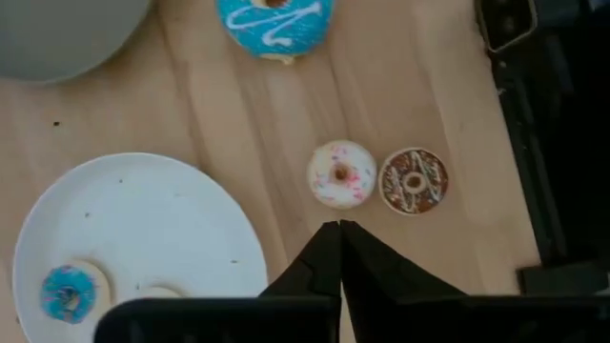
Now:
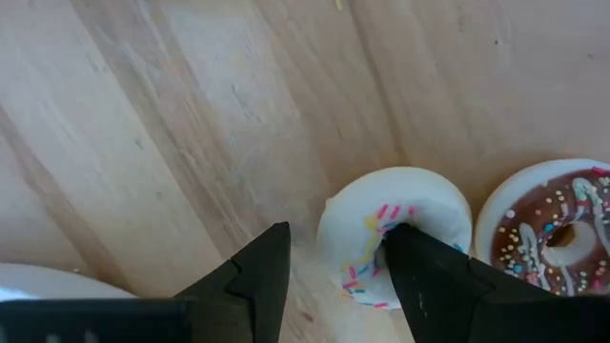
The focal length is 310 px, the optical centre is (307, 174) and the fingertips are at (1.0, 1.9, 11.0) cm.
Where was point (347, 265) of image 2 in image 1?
[315, 170]
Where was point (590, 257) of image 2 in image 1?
[423, 190]
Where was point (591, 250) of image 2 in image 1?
[424, 188]
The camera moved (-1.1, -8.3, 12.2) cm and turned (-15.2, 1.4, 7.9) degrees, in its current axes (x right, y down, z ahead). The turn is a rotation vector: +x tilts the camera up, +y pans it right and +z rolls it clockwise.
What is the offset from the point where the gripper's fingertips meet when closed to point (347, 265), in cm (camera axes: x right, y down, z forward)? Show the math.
Match in image 1: (315, 170)
Lens distortion: small
Without the rotation = (315, 170) rotated by (15.2, -1.4, -7.9) degrees = (301, 85)
Parallax in y = 85 - 265 = -180 px
Pixels from centre = 85 - 174 = -89 px
Depth = (focal length * move down - pixels from centre * move ahead) / parallax = (310 * (-8.3) - (-89) * 12.2) / (-180) = (-2573 - (-1085.8)) / (-180) = -1487.2 / (-180) = 8.3 cm
Right of the camera = (x - centre x) * depth / focal length = (347 - 307) * 8.3 / 310 = 1.1 cm
Down from the camera = (y - centre y) * depth / focal length = (265 - 174) * 8.3 / 310 = 2.4 cm
From the fingertips = (right, down, depth) - fingertips = (1.1, 2.4, 8.3) - (1.0, 1.9, 11.0) = (0.1, 0.5, -2.7) cm
Would the fingertips close on that exact spot? maybe
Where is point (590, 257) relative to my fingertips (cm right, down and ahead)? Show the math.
Match in image 1: (423, 190)
Lens distortion: small
Without the rotation = (423, 190) rotated by (15.2, -1.4, -7.9) degrees = (413, 91)
Parallax in x = 413 - 590 = -177 px
Pixels from centre = 413 - 307 = 106 px
Depth = (focal length * move right - pixels from centre * move ahead) / parallax = (310 * (-1.1) - 106 * 12.2) / (-177) = (-341 - 1293.2) / (-177) = -1634.2 / (-177) = 9.2 cm
Right of the camera = (x - centre x) * depth / focal length = (590 - 307) * 9.2 / 310 = 8.4 cm
Down from the camera = (y - centre y) * depth / focal length = (257 - 174) * 9.2 / 310 = 2.5 cm
From the fingertips = (right, down, depth) - fingertips = (8.4, 2.5, 9.2) - (1.0, 1.9, 11.0) = (7.4, 0.6, -1.8) cm
Would the fingertips close on that exact spot? no
